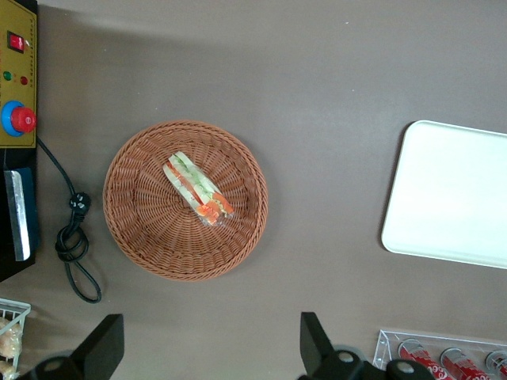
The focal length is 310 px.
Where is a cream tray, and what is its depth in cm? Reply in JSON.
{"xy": [451, 190], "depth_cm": 61.4}
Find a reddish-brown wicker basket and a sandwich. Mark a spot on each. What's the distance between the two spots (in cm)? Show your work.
Reddish-brown wicker basket: pixel (146, 237), depth ~ 57.8 cm
Sandwich: pixel (198, 190), depth ~ 53.2 cm
Difference across the image ~ 13.8 cm
Depth difference = 57.8 - 53.2 = 4.6 cm
Straight-line distance = sqrt(difference across the image**2 + depth difference**2) = sqrt(13.8**2 + 4.6**2) = 14.5 cm
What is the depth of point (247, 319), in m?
0.64
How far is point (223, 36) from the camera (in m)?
0.57
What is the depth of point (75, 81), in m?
0.57
